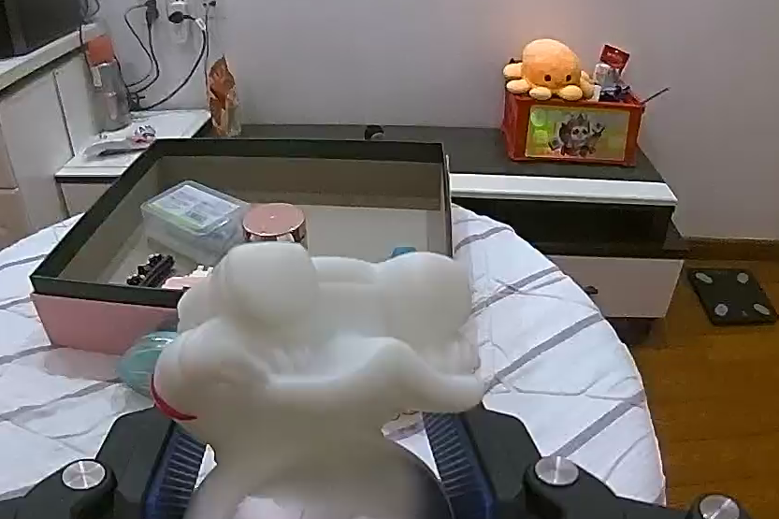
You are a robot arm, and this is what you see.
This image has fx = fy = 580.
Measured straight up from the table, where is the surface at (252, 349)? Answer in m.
0.202 m.
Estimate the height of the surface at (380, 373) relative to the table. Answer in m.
0.197 m.
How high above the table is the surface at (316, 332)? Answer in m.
0.202 m.
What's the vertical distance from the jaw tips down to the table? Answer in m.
0.159 m.
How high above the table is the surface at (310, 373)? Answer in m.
0.198 m.
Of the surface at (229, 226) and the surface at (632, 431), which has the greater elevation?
The surface at (229, 226).
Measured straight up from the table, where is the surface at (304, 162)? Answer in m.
0.034 m.
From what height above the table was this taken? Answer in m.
0.256 m.
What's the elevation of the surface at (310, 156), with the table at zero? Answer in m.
0.039 m.
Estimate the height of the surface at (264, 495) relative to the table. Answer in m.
0.182 m.
